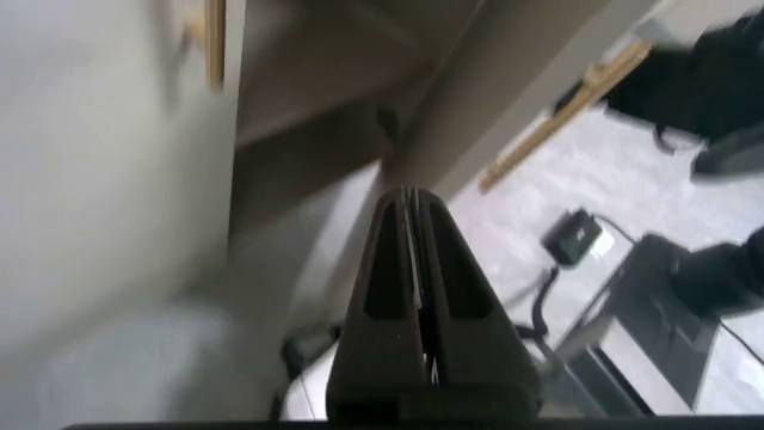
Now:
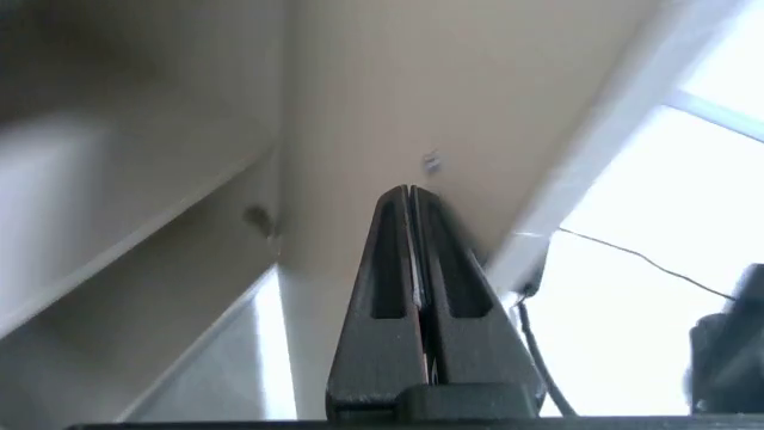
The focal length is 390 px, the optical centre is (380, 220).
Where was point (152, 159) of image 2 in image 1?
[364, 36]
